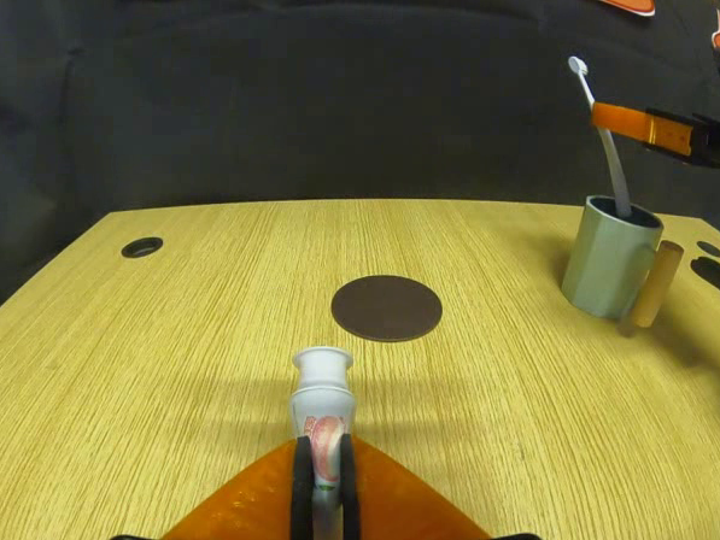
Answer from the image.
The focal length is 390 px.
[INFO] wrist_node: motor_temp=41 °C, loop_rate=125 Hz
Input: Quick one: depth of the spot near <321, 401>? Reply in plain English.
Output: I'd say 5.9 in.
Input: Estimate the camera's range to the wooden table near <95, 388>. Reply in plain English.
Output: Roughly 9.7 in.
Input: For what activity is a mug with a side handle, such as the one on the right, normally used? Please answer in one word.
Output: Drinking
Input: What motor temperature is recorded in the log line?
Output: The recorded motor temperature is 41 °C.
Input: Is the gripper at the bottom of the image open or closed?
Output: Closed around an object
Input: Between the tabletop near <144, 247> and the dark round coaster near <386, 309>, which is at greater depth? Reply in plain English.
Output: That would be the tabletop.
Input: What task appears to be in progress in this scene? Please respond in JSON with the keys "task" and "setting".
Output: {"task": "handling small items with grippers", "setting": "tabletop"}
